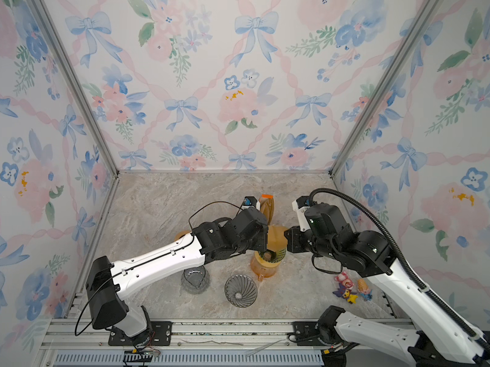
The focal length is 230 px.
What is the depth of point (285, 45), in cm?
83.2
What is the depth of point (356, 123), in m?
1.056
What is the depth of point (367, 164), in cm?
104.0
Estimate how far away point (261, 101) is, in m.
0.993
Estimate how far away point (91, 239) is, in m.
1.038
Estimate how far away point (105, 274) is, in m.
0.467
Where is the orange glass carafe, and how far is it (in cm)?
(262, 268), 83.4 cm
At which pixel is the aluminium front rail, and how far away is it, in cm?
(186, 343), 74.3 cm
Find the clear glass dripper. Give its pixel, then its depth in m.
(242, 291), 0.823 m
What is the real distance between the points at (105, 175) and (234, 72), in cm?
81.1
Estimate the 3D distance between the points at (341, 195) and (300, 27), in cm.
66.2
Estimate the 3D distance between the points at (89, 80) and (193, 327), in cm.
101.1
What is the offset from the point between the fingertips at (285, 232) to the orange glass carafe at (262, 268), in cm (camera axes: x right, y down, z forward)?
-4.0, 15.4, 13.4
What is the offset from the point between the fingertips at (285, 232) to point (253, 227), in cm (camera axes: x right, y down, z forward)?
-13.2, -4.2, -18.2
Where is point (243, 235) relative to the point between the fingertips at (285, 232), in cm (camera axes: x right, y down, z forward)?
-15.3, -2.1, -17.0
